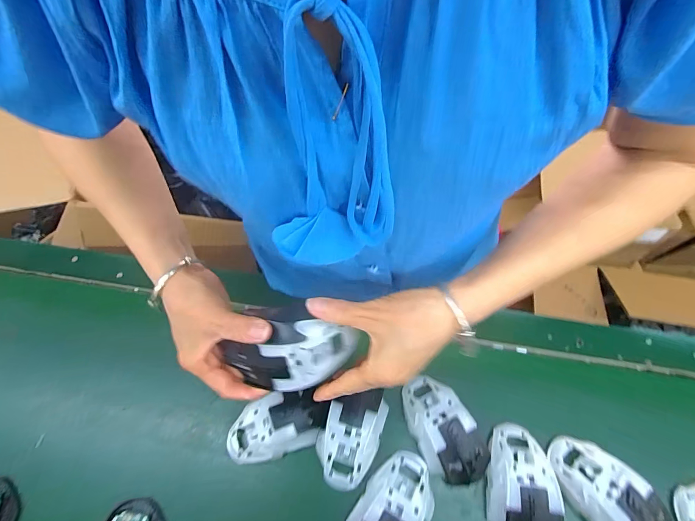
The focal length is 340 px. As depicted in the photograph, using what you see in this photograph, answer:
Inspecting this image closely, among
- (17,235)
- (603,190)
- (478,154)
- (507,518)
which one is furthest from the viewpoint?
(17,235)

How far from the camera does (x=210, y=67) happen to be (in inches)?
5.85

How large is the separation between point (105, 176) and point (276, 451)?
321 millimetres

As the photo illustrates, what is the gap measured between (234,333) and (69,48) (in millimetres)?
198

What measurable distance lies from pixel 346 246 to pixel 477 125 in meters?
0.103

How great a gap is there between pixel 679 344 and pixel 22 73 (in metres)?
0.672

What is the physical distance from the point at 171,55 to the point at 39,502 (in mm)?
487

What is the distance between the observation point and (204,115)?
0.163 meters

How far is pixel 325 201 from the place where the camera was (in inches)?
7.67

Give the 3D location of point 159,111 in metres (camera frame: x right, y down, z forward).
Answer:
(-0.090, -0.071, 0.165)

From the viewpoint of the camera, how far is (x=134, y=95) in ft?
0.533

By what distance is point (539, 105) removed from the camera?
0.480 feet

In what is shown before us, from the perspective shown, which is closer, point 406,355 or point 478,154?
point 478,154

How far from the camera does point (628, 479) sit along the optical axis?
335 mm

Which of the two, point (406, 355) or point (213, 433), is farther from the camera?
point (213, 433)

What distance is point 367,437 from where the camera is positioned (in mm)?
367

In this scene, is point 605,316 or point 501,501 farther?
point 605,316

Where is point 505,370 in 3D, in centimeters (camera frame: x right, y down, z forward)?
(32.6, 22.7, 70.9)

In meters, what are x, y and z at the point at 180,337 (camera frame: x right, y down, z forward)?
(-0.141, 0.065, 0.292)

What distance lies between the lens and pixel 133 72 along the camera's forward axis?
0.155m

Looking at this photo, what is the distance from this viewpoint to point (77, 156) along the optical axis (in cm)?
31.0

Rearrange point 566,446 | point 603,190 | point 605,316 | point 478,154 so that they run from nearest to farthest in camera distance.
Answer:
point 478,154
point 603,190
point 566,446
point 605,316

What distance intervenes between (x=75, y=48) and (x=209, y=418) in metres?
0.381
